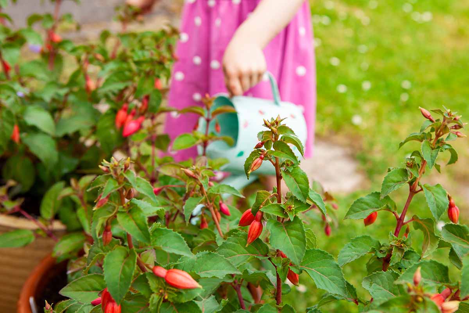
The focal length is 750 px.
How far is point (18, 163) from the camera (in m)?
1.16
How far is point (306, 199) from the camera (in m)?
0.77
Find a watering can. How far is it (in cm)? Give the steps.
Position in the image: (249, 131)
Edges: (210, 158), (286, 101)
Apparent span = √((286 − 210)² + (158 − 101)²) = 95 px
True span ≈ 13.6 cm
Distance from the camera = focal length × true span / apparent span = 750 × 13.6 / 95 = 107.4 cm
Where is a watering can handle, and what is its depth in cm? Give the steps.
Position in the image: (274, 89)
Edges: (269, 72), (278, 105)
Apparent span = √((278 − 269)² + (105 − 72)²) = 34 px
True span ≈ 5.0 cm
Distance from the camera = focal length × true span / apparent span = 750 × 5.0 / 34 = 110.3 cm
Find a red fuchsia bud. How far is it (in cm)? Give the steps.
Position in the image: (180, 279)
Edges: (166, 274), (201, 287)
Apparent span = √((201 − 166)² + (287 − 274)²) = 37 px
True span ≈ 3.6 cm
Distance from the camera = focal length × true span / apparent span = 750 × 3.6 / 37 = 73.0 cm
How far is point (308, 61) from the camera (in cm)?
135.8
